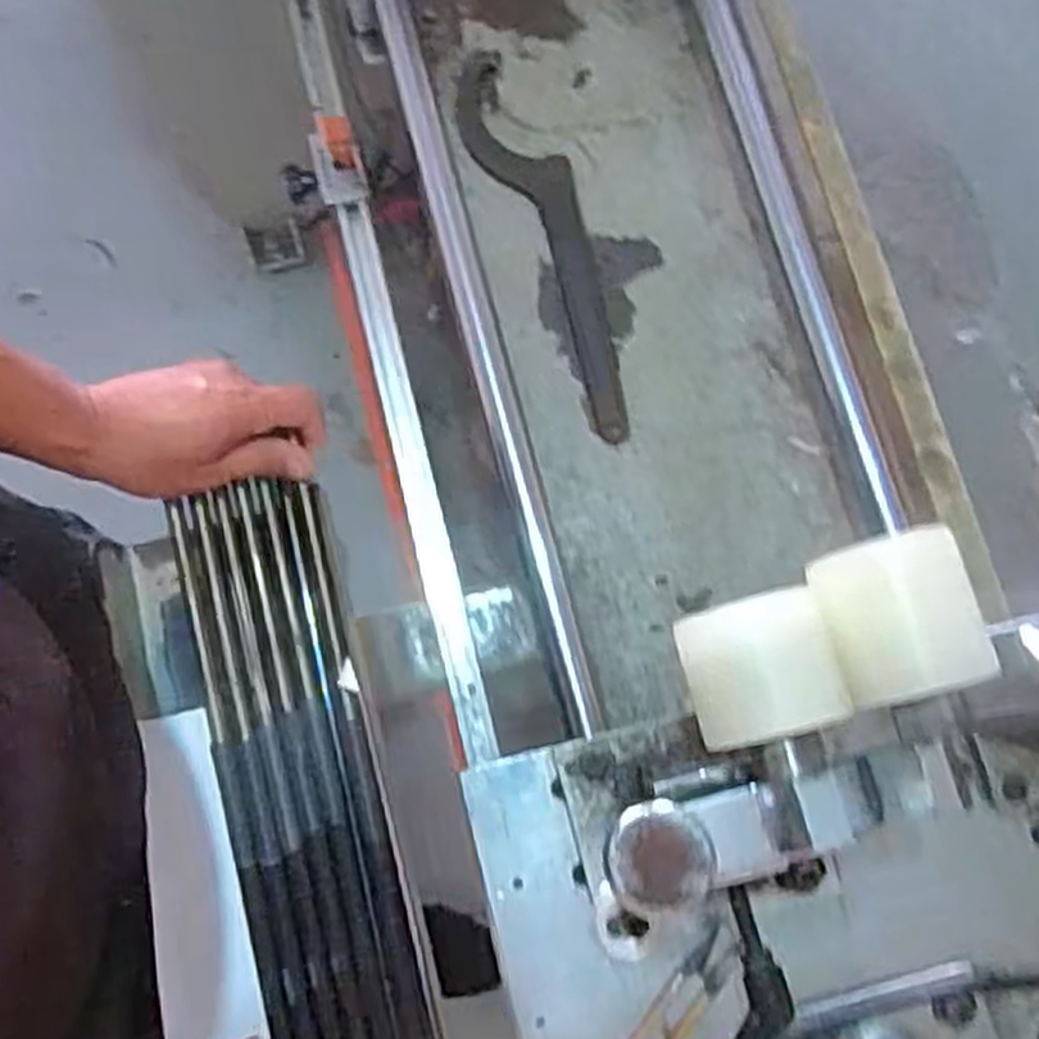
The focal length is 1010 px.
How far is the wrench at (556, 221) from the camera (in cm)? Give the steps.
Edges: (461, 68), (628, 432)
Actual size across the line of sight ~ 30.4 cm
Apparent size = sqrt((628 - 461)**2 + (432 - 68)**2) = 400 px
Depth = focal length * actual size / apparent size = 1010 * 30.4 / 400 = 76.8 cm
